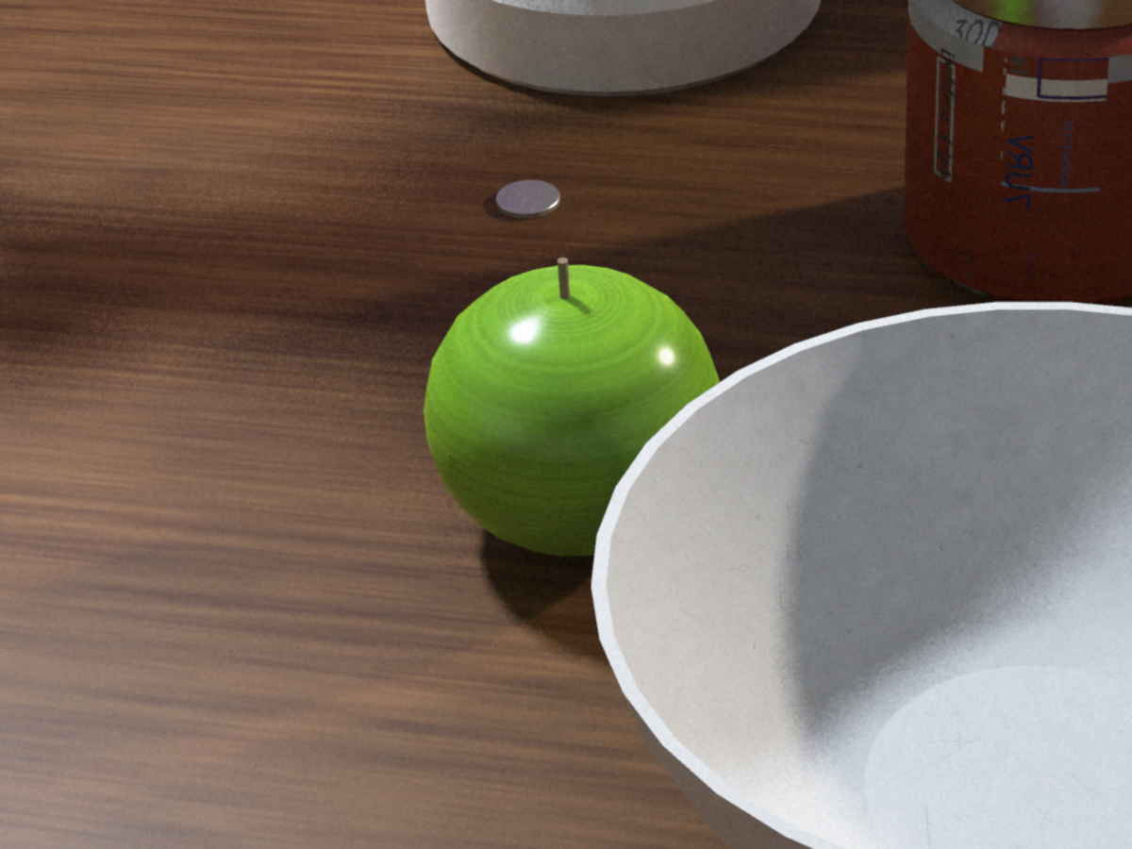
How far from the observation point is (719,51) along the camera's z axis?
2.742 ft

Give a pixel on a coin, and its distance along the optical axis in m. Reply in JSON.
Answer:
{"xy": [527, 199], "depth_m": 0.790}

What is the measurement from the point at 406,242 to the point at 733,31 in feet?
0.44

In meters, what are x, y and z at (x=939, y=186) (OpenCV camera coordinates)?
(0.103, -0.065, 0.724)

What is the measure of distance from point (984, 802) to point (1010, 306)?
11.8 centimetres

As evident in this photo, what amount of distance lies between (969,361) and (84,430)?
244 millimetres

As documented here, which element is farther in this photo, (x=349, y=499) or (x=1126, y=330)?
(x=349, y=499)

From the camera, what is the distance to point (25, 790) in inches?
23.61

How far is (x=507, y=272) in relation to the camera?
76.2cm

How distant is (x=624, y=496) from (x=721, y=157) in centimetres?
26.4

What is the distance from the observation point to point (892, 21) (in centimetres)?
87.2

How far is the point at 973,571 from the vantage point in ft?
2.04

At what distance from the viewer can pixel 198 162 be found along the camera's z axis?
82.3cm

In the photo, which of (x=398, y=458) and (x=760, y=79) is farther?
(x=760, y=79)

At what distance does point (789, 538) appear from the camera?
609 millimetres

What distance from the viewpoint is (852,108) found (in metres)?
0.83

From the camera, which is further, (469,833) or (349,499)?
(349,499)

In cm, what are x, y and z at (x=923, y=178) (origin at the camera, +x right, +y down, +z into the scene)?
(9.9, -6.8, 73.0)
